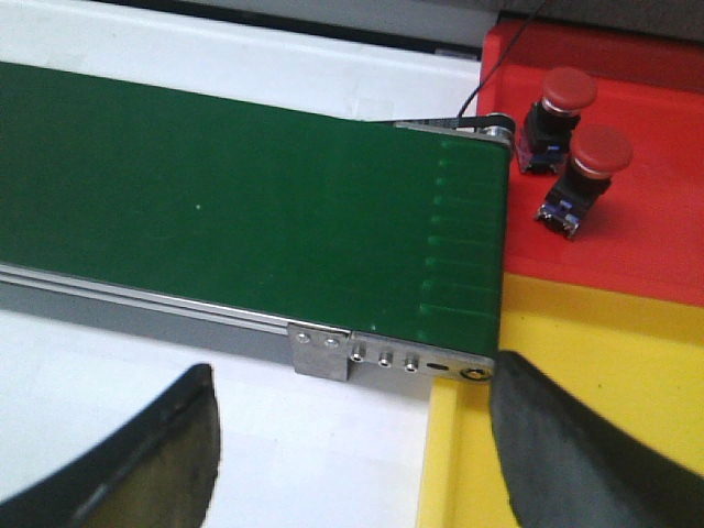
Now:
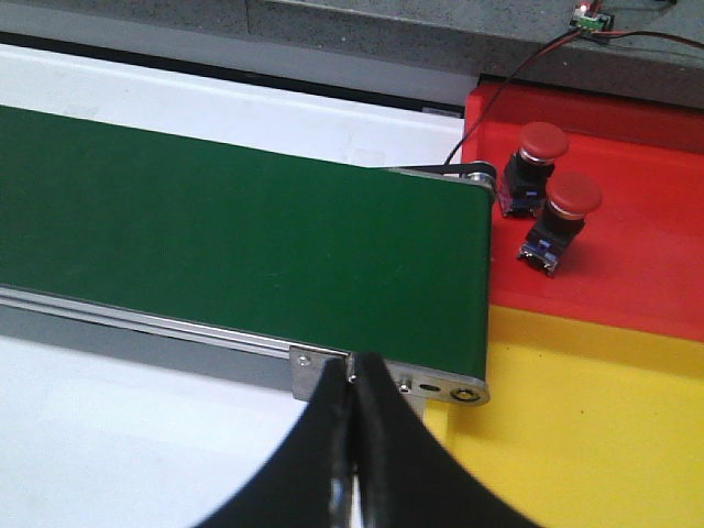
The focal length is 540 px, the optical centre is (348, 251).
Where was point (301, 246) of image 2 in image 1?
[300, 213]
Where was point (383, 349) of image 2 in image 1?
[388, 326]
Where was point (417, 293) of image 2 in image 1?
[425, 264]
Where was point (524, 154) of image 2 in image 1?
[546, 104]
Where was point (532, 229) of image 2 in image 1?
[553, 188]
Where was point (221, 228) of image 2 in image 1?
[214, 193]
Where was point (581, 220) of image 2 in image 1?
[607, 179]
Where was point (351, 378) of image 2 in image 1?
on the gripper
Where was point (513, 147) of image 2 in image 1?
[534, 96]
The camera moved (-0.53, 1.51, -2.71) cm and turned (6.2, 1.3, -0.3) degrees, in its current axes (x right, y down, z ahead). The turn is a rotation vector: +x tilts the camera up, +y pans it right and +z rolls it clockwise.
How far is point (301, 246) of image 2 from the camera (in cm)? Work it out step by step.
Match in image 1: (300, 213)
Lens distortion: small
With the camera's turn undone = (300, 213) rotated by (-6.2, -1.3, 0.3) degrees = (288, 271)
Shift in y = 271 - 246 = 25 px
Pixels from centre = 271 - 251 = 20 px
Depth = (focal length · move down - pixels from centre · move ahead) / shift = (540 · 1.51 - 20 · (-2.71)) / 25 = (815.4 - (-54.2)) / 25 = 869.6 / 25 = 34.8 cm
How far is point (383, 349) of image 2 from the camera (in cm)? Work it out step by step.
Match in image 1: (388, 326)
Lens distortion: small
With the camera's turn undone = (388, 326) rotated by (-6.2, -1.3, 0.3) degrees = (376, 387)
Shift in y = 387 - 349 = 38 px
Pixels from centre = 387 - 251 = 136 px
Depth = (focal length · move down - pixels from centre · move ahead) / shift = (540 · 1.51 - 136 · (-2.71)) / 38 = (815.4 - (-368.56)) / 38 = 1183.96 / 38 = 31.2 cm
